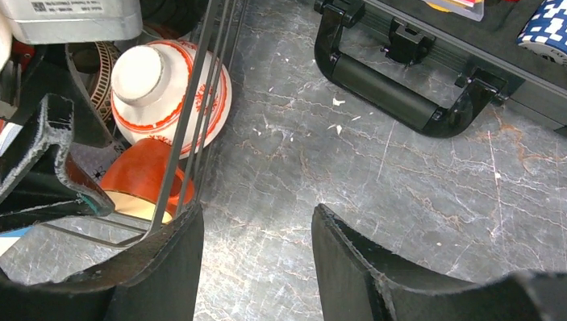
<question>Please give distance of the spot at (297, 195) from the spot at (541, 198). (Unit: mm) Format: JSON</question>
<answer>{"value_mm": 184}</answer>
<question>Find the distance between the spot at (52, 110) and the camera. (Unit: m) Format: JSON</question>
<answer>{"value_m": 0.129}</answer>
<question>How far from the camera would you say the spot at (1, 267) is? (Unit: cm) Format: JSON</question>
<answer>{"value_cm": 35.8}</answer>
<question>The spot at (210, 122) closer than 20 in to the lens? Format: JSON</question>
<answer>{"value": true}</answer>
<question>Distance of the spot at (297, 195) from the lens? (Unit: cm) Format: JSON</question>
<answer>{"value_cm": 30.7}</answer>
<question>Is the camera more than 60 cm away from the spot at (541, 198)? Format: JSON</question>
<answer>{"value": false}</answer>
